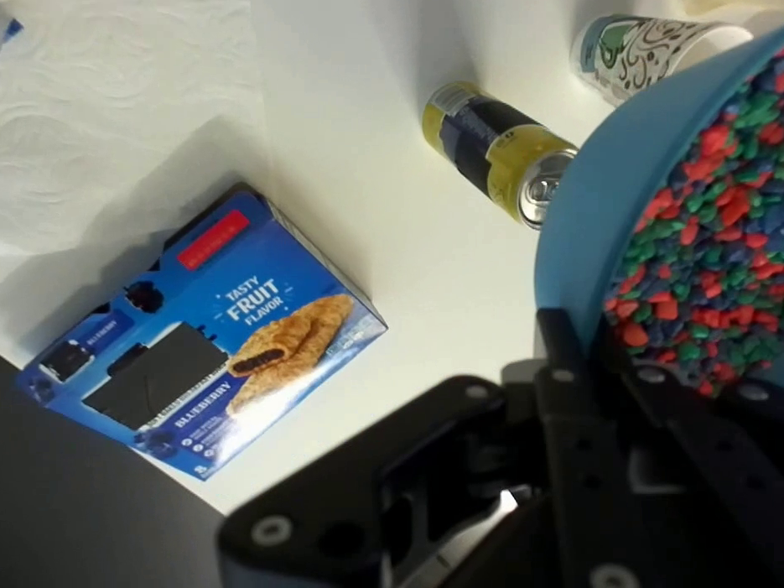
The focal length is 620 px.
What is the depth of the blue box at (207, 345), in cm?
43.8
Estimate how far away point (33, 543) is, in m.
0.51
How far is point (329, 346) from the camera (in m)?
0.48
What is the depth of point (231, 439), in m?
0.49
